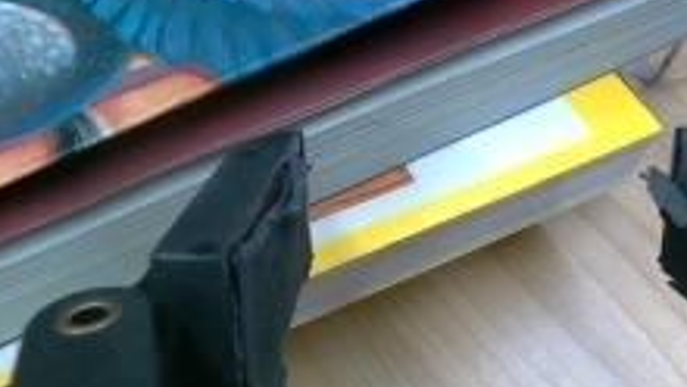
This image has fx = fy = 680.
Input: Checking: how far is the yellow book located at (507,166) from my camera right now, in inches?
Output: The camera is 5.8 in from the yellow book located at (507,166).
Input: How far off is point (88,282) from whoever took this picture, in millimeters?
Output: I'd estimate 101 mm.
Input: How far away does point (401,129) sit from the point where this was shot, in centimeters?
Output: The depth is 13.8 cm.
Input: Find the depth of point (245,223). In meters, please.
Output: Looks like 0.076 m.
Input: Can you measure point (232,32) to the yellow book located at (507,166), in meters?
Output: Close to 0.066 m.
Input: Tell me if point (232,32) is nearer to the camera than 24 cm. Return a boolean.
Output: True
